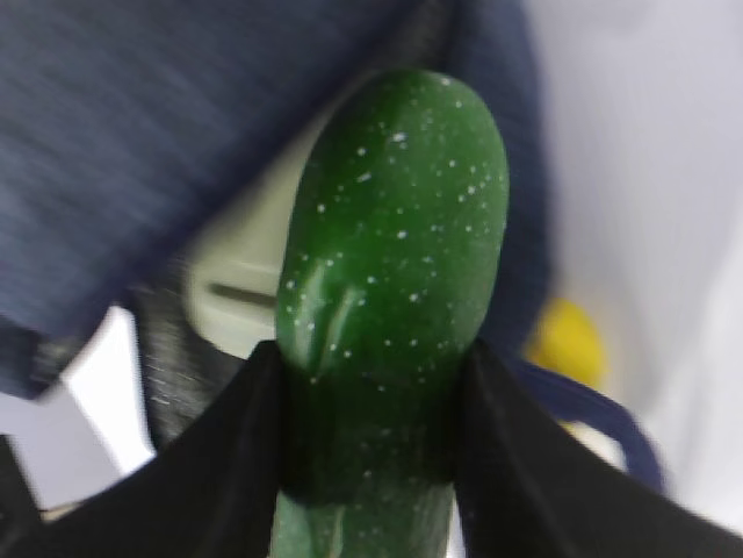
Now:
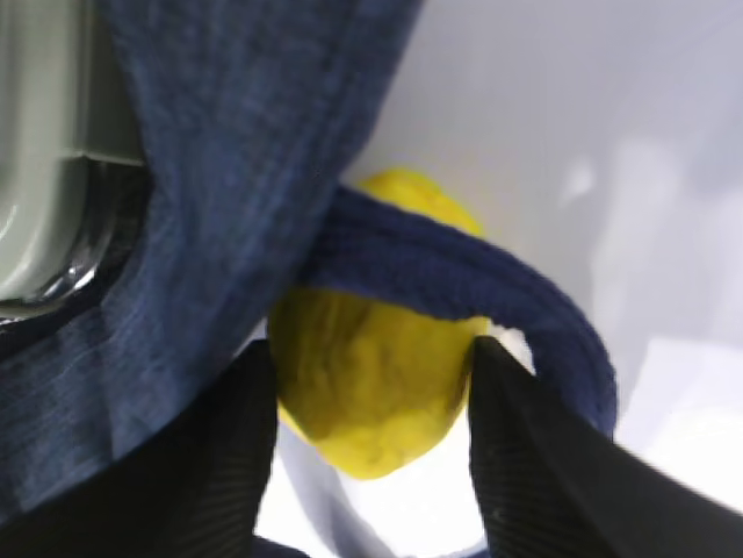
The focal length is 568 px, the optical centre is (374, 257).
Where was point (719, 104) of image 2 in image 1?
[720, 211]
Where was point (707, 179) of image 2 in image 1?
[712, 257]
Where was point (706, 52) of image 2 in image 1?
[712, 180]
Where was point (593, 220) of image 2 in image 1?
[640, 278]
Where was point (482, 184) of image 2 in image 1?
[570, 252]
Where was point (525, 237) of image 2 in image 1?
[597, 287]
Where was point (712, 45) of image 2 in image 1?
[716, 176]
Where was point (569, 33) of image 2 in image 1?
[629, 163]
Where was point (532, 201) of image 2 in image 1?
[602, 264]
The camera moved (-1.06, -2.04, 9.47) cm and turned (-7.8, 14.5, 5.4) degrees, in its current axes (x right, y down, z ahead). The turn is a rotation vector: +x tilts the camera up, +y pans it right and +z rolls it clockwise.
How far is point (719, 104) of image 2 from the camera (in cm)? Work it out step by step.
In image 1: (720, 211)
Lens distortion: small
Without the rotation = (720, 211) rotated by (7.8, -14.5, -5.4) degrees = (543, 117)
Shift in x = 543 - 719 = -176 px
Pixels from centre = 543 - 374 = 169 px
Depth = (focal length * move right - pixels from centre * move ahead) / shift = (568 * (-1.06) - 169 * 9.47) / (-176) = (-602.08 - 1600.43) / (-176) = -2202.51 / (-176) = 12.5 cm
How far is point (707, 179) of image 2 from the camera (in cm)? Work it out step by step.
In image 1: (712, 257)
Lens distortion: small
Without the rotation = (712, 257) rotated by (7.8, -14.5, -5.4) degrees = (538, 160)
Shift in x = 538 - 707 = -169 px
Pixels from centre = 538 - 374 = 164 px
Depth = (focal length * move right - pixels from centre * move ahead) / shift = (568 * (-1.06) - 164 * 9.47) / (-169) = (-602.08 - 1553.08) / (-169) = -2155.16 / (-169) = 12.8 cm
